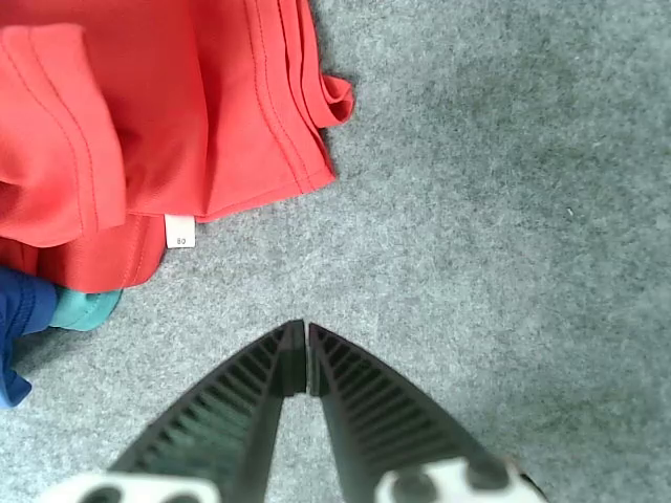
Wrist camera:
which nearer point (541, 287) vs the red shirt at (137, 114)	the red shirt at (137, 114)
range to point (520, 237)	234 millimeters
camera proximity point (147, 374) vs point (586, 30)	point (586, 30)
